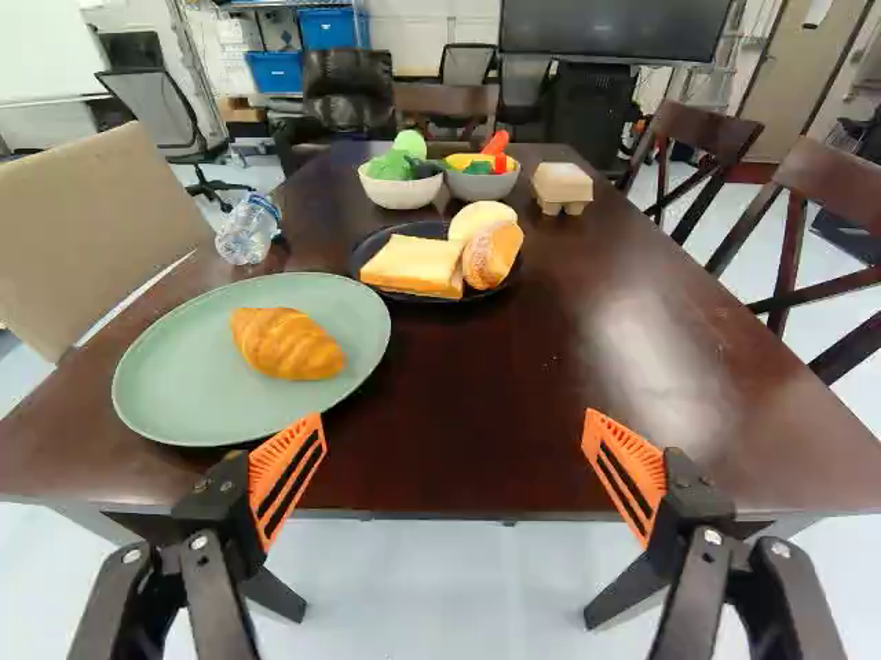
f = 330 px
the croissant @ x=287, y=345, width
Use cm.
About 6.9 centimetres, judging by the image.
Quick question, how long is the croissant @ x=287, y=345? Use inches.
I make the croissant @ x=287, y=345 about 3.8 inches.
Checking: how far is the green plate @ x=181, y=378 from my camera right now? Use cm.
Maybe 30.5 centimetres.
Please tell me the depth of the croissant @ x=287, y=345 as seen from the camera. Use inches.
I'd say 11.7 inches.
